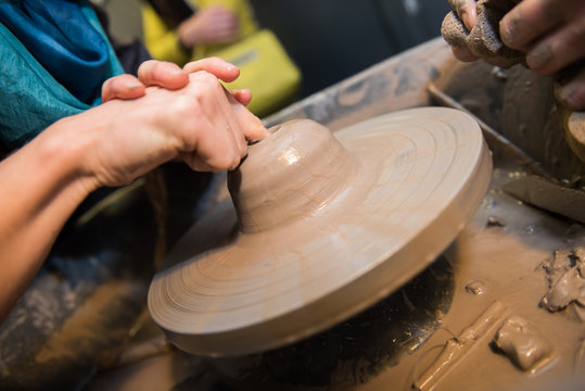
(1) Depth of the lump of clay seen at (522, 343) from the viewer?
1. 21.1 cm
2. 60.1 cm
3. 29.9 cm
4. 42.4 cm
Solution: 4
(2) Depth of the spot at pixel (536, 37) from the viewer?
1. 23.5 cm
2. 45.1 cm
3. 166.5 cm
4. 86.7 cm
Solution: 2
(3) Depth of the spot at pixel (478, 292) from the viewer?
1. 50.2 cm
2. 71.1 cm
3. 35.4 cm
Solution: 1
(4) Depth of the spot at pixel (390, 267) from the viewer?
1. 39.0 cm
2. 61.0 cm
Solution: 1
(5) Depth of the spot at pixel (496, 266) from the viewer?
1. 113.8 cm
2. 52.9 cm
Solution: 2
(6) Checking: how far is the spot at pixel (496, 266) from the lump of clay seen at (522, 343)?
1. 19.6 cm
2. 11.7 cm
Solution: 2
